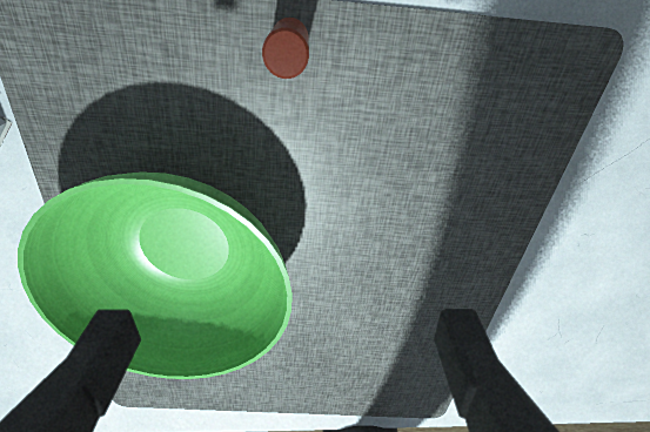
> Along the direction of approach, how far does the bowl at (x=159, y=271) lie ahead of the tips?
13.8 cm
> left or right to line up w/ the bowl?
Left
> Quick one: fingertip distance to the cylinder?
11.4 cm
